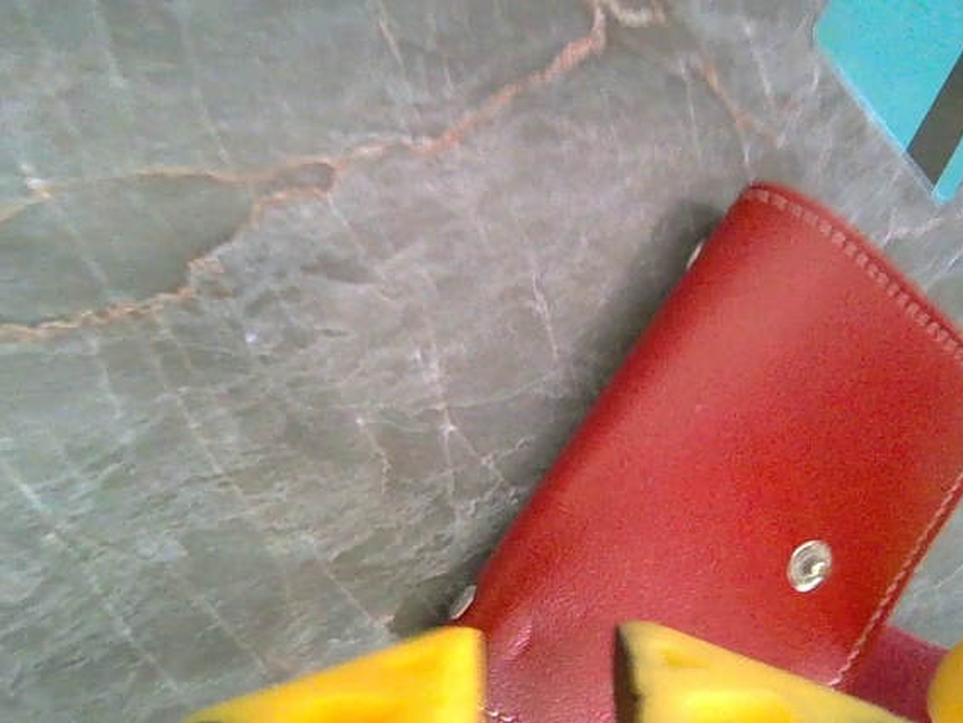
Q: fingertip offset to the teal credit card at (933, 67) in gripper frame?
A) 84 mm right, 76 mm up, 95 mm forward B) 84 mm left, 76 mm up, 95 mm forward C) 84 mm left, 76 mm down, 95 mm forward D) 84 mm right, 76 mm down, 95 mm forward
A) 84 mm right, 76 mm up, 95 mm forward

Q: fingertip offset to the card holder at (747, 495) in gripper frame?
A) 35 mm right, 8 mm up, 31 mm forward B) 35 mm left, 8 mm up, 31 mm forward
A) 35 mm right, 8 mm up, 31 mm forward

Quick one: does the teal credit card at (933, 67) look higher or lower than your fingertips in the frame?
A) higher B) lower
A) higher

